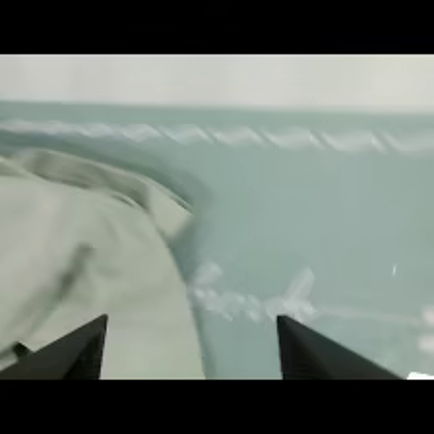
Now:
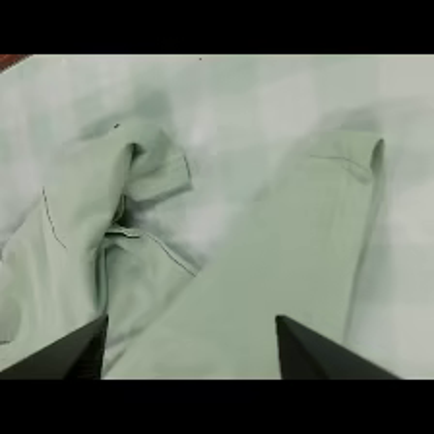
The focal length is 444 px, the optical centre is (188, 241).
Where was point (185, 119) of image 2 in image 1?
out of view
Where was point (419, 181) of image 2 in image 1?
out of view
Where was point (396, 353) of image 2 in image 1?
out of view
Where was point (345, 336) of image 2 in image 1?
out of view
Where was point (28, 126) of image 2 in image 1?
out of view
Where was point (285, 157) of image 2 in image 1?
out of view
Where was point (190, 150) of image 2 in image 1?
out of view
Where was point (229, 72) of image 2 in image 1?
out of view
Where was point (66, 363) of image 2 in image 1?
on the gripper
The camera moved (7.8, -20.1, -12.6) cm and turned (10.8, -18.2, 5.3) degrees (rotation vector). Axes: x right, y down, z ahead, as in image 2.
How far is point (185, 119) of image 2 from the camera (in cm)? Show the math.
Same point in image 1: out of view, so can't triangulate
Depth ≈ 35.6 cm
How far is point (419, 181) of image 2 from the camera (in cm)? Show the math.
Same point in image 1: out of view, so can't triangulate
Depth ≈ 26.8 cm
